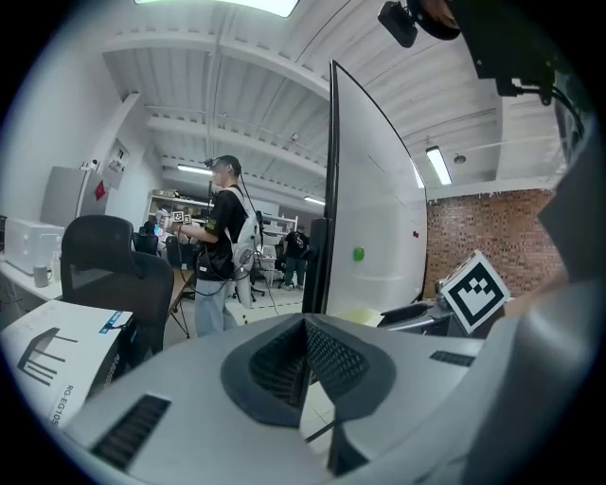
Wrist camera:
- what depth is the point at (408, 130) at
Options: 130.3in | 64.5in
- 64.5in
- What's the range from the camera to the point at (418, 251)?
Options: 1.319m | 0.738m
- 0.738m
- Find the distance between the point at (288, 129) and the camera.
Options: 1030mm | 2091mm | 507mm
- 2091mm
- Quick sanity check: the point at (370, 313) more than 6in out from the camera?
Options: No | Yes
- Yes
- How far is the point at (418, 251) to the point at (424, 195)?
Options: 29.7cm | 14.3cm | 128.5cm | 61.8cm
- 61.8cm
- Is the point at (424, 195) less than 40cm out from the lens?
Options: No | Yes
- No
